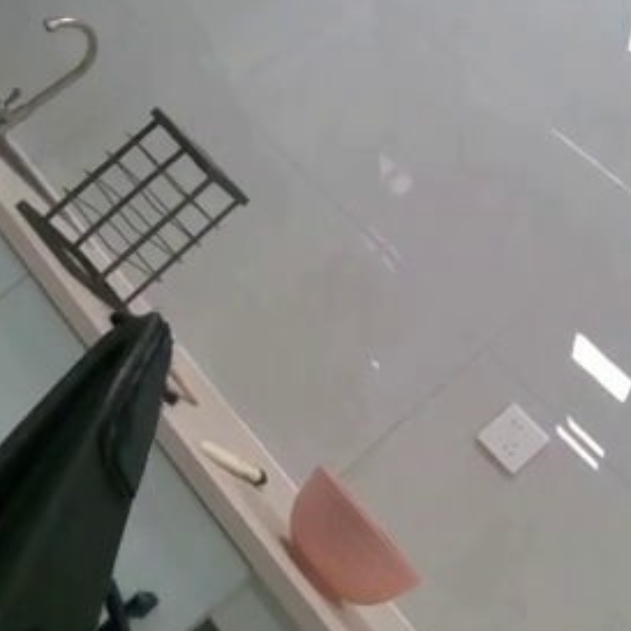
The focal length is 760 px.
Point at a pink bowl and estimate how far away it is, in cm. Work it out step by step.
Location: (357, 567)
Opposite edges: (295, 495), (385, 601)
Span in pixels = √((385 - 295)² + (601 - 495)²) = 139 px
Real span ≈ 12.5 cm
Depth = focal length × real span / span in pixels = 760 × 12.5 / 139 = 68.3 cm
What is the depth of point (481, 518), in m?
1.178
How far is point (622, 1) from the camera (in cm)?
152.8
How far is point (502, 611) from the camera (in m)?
1.120
